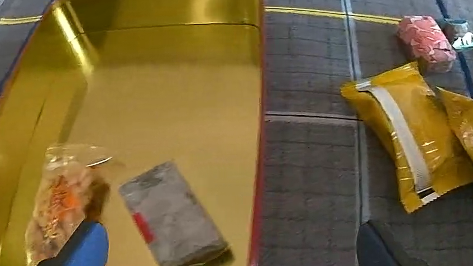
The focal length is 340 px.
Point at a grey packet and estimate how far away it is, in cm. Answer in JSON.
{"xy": [182, 237], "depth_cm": 16.5}
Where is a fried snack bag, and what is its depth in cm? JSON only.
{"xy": [396, 100], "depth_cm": 20.4}
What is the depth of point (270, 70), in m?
0.252
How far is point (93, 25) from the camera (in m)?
0.278
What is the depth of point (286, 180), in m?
0.207
